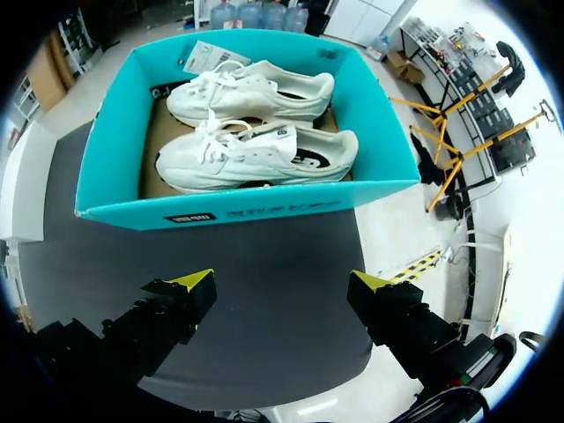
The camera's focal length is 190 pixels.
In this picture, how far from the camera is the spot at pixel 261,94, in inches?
Close to 9.2 in.

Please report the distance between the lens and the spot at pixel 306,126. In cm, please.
It's about 30.5 cm away.

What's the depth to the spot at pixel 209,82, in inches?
About 8.6 in from the camera.

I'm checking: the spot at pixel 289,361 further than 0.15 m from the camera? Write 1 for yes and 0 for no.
1

